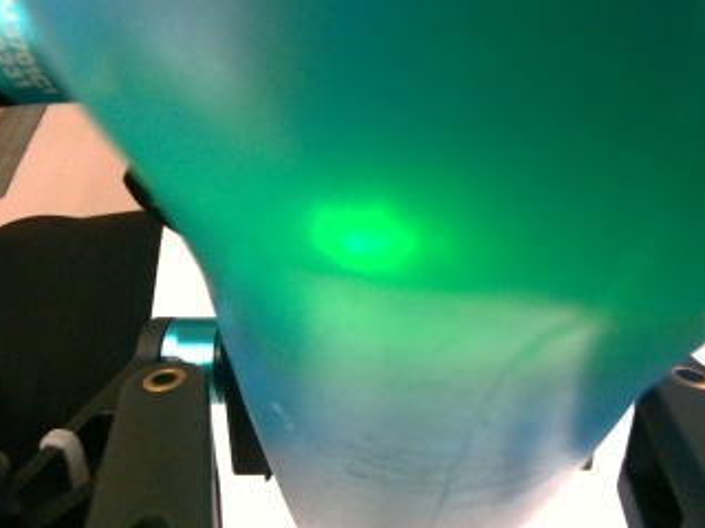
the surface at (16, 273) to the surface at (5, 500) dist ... 345 mm
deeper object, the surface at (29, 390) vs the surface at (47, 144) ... the surface at (47, 144)
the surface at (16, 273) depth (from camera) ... 335 mm
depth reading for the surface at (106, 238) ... 367 mm
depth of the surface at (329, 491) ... 83 mm
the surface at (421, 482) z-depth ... 73 mm
